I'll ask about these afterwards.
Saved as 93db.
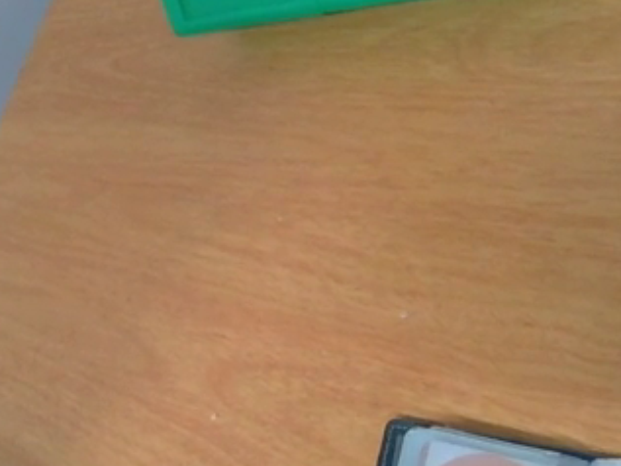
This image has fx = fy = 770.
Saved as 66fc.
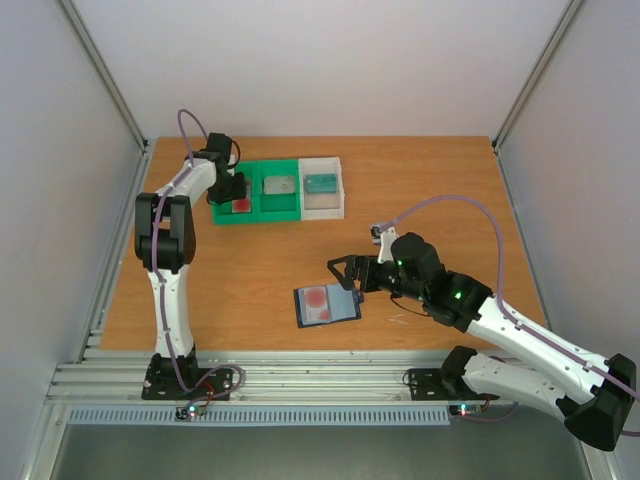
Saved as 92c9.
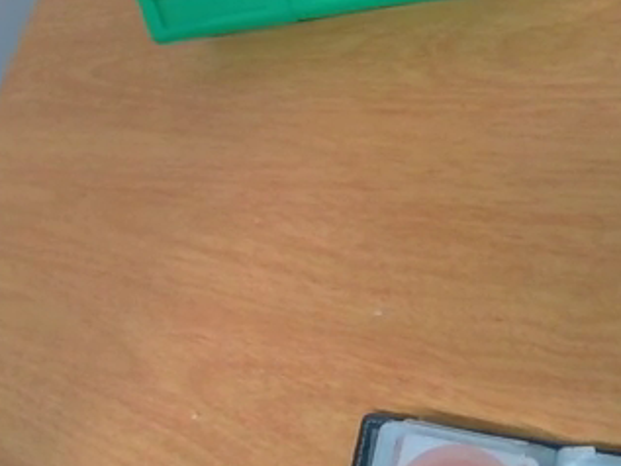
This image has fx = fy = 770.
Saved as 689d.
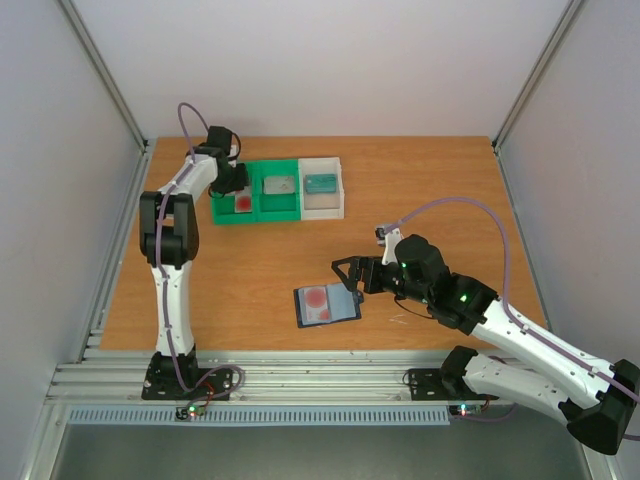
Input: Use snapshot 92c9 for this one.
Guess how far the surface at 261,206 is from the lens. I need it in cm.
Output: 42.8
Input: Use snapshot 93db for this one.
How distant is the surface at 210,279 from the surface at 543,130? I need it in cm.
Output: 19.0
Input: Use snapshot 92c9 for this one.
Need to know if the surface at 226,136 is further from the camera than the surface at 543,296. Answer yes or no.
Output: yes
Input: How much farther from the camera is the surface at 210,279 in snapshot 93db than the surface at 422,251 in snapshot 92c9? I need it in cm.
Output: 7.2
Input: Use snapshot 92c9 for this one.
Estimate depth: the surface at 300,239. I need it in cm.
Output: 40.3
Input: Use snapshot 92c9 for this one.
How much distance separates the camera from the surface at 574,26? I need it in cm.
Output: 36.2
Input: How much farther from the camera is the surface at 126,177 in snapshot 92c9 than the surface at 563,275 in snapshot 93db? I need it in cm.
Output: 19.2
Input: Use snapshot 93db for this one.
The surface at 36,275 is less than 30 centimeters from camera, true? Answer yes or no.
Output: no
